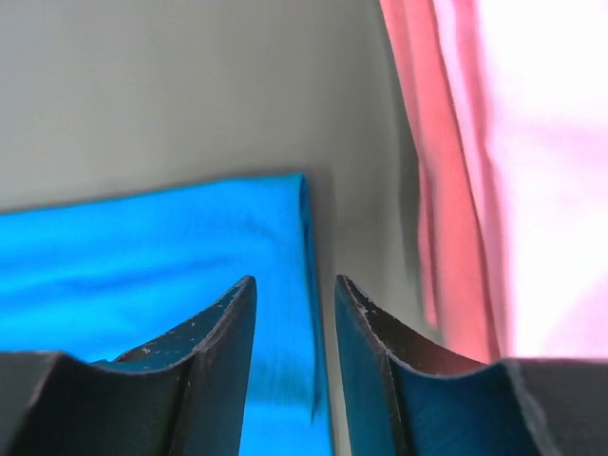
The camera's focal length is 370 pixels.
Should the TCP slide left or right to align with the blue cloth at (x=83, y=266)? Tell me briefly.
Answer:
Left.
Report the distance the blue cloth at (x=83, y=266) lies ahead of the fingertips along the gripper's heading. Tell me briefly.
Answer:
Roughly 3.5 cm.
